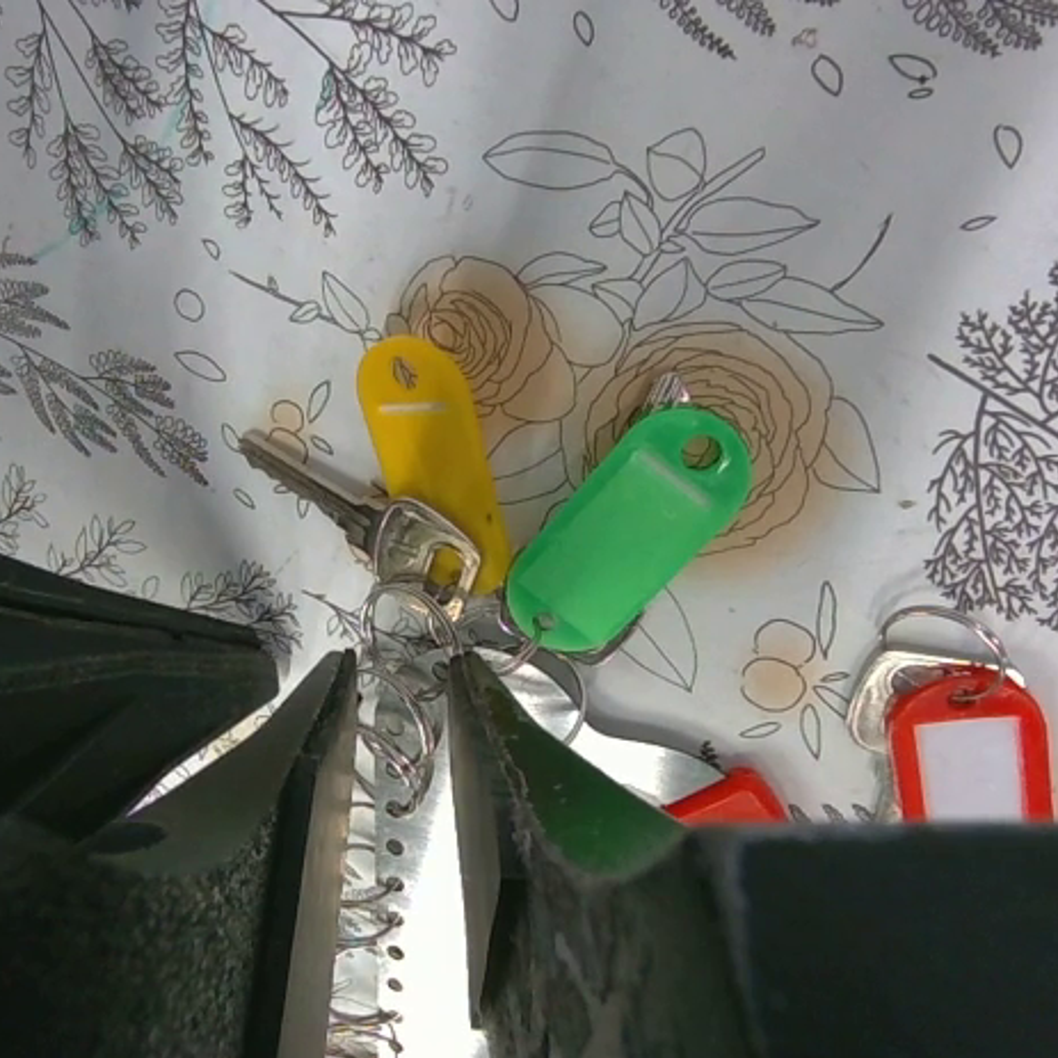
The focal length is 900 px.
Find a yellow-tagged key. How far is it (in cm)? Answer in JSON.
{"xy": [417, 405], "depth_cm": 14.6}
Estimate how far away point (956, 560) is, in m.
0.136
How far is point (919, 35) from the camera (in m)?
0.115
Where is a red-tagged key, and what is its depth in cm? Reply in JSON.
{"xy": [965, 736], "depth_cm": 14.1}
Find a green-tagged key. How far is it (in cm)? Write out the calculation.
Position in the image: (670, 485)
Edges: (526, 632), (729, 425)
Size in pixels = sqrt((729 - 526)**2 + (632 - 425)**2) = 290 px
True size ~ 4.9 cm
Distance from the camera = focal length * true size / size in pixels = 900 * 4.9 / 290 = 15.2 cm
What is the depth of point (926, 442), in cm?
13.2
